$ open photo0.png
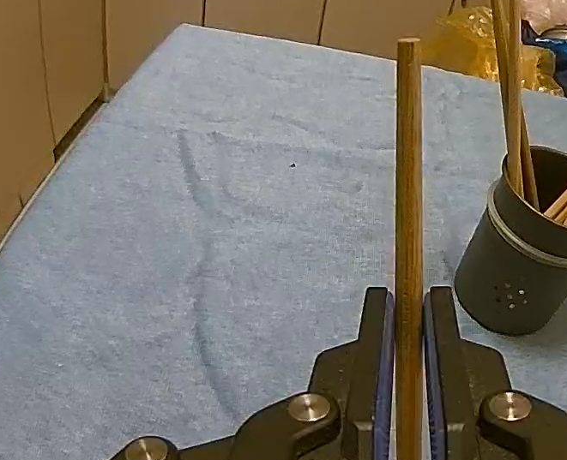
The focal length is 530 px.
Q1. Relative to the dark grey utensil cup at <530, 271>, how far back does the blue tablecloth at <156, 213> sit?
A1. about 94 millimeters

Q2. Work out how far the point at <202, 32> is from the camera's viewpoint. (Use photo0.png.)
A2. about 604 millimeters

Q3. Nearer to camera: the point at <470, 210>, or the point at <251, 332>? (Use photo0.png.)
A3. the point at <251, 332>

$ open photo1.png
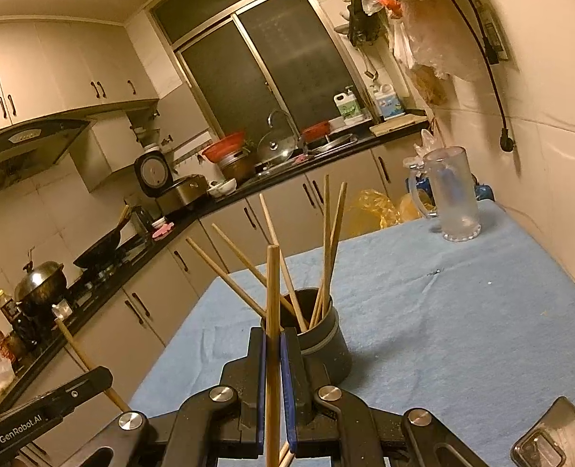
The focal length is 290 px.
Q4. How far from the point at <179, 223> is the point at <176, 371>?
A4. about 1290 millimeters

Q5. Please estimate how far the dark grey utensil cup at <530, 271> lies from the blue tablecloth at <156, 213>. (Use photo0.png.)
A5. about 255 millimeters

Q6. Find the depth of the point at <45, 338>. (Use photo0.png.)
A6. about 288 millimeters

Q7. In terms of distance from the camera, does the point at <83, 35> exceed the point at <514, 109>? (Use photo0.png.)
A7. yep

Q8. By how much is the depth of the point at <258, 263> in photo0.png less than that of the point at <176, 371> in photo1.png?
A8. 89 millimeters

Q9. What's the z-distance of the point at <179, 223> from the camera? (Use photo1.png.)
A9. about 1617 millimeters

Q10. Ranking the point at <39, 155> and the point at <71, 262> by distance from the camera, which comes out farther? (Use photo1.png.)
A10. the point at <71, 262>

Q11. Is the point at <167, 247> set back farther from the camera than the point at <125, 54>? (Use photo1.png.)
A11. nope

